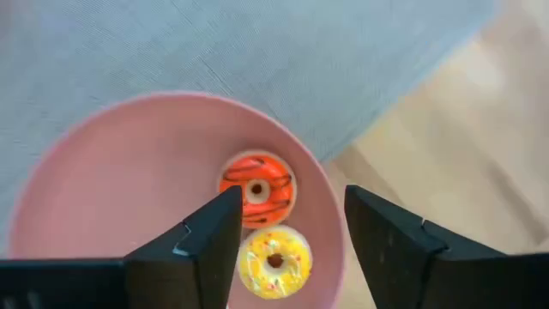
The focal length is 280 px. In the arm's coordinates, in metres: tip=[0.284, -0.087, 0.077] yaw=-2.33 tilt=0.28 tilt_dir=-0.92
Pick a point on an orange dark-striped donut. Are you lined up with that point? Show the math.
Orange dark-striped donut: pixel (256, 189)
Where the gripper would land: (285, 176)
Error right in the picture ~ -0.019 m
Error up in the picture ~ -0.009 m
Picture right, in the arm's axes = (cos(yaw), sin(yaw)) = (cos(-2.33), sin(-2.33)) = (-0.688, -0.725)
Picture up, in the arm's axes = (-sin(yaw), cos(yaw)) = (0.725, -0.688)
Move = error right * picture right + error up * picture up = -0.019 * (-0.688, -0.725) + (-0.009) * (0.725, -0.688) = (0.007, 0.020) m
Goal = tip + move = (0.284, -0.087) + (0.007, 0.020) = (0.291, -0.067) m
Length of the move = sqrt(0.007**2 + 0.020**2) = 0.021 m
Lined up (within 0.02 m)? 0.021 >= 0.02, so no
